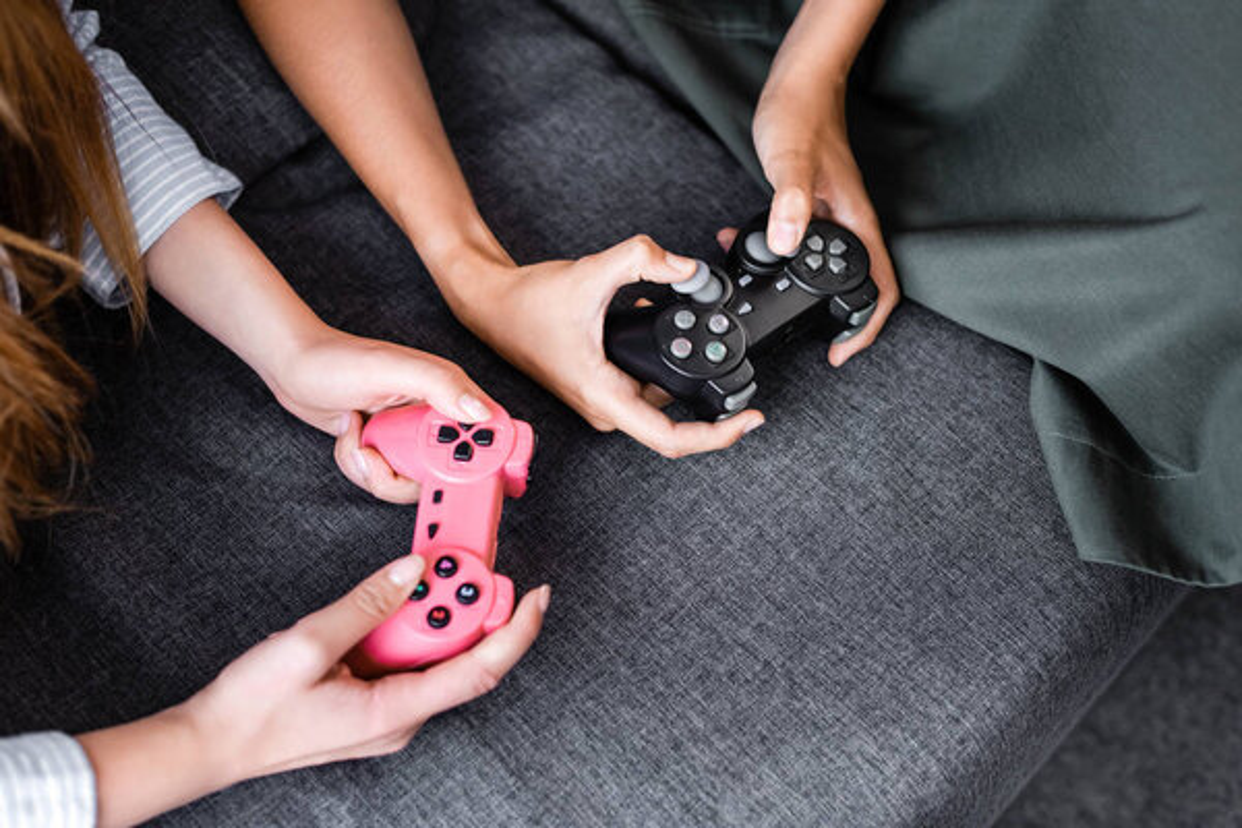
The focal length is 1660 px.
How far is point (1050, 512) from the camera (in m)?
0.990
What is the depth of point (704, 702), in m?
0.913
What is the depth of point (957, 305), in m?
1.029
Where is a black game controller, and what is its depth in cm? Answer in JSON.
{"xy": [744, 315], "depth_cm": 95.6}
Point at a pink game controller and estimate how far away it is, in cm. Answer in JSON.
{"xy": [448, 530], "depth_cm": 89.3}
